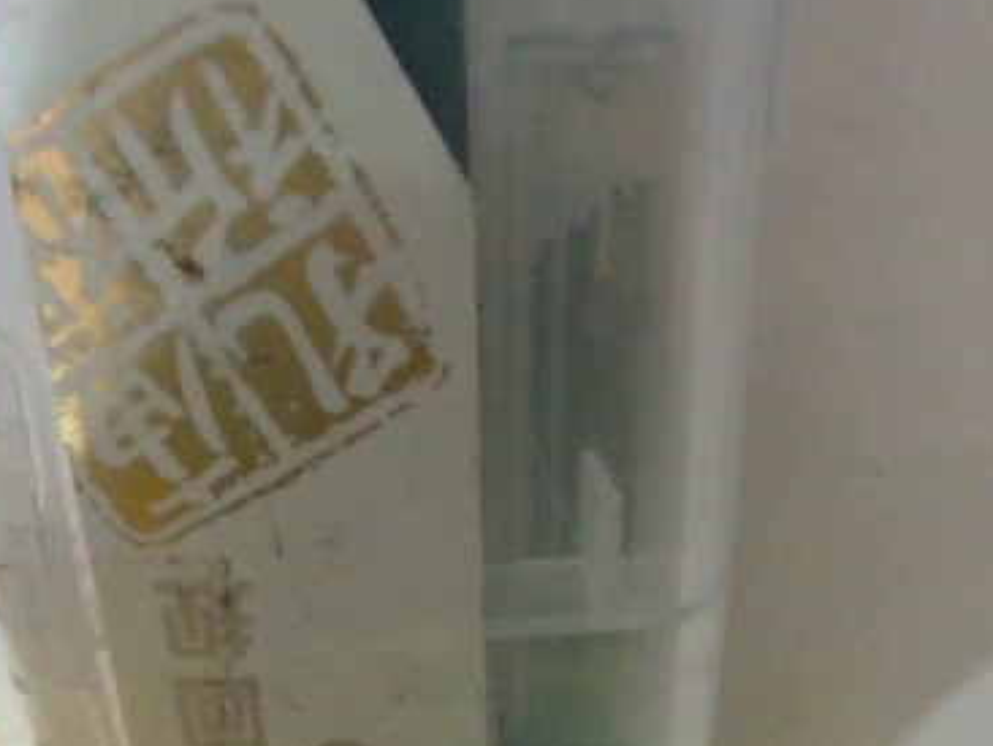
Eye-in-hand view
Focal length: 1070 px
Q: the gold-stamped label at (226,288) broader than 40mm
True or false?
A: False
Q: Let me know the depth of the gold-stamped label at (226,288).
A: ~6.8cm
